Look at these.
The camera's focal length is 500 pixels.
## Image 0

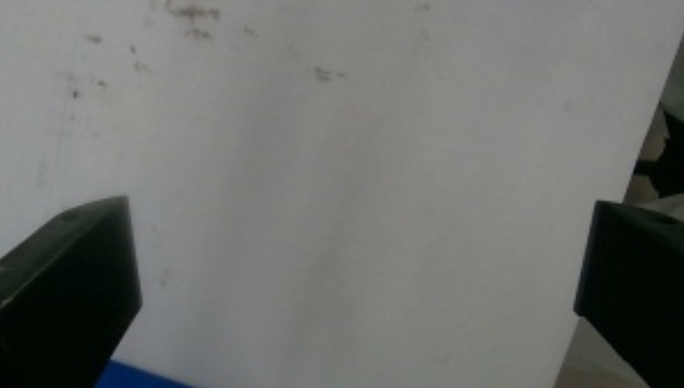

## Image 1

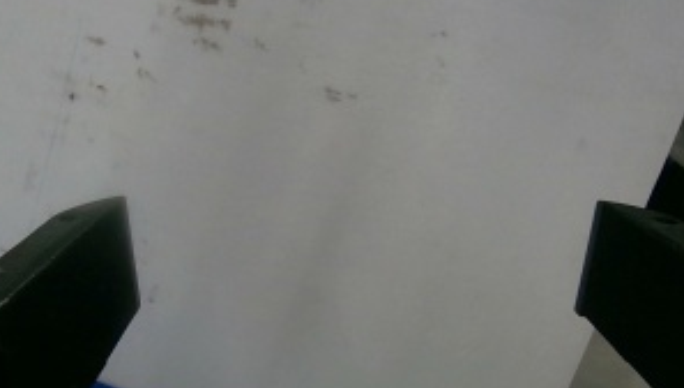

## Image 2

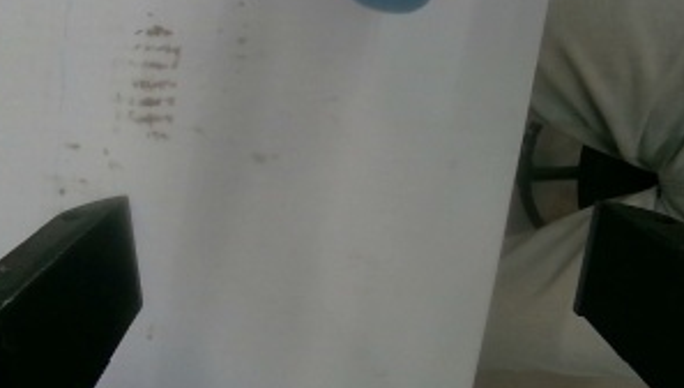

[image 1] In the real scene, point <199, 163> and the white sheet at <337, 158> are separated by 71 mm, point to point.
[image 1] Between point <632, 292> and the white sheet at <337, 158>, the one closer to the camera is point <632, 292>.
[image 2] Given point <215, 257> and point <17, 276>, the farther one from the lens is point <215, 257>.
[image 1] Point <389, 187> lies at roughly 254 mm from the camera.
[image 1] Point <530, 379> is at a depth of 261 mm.
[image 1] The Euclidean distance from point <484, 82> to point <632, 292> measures 180 mm.
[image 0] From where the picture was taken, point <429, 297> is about 270 mm away.
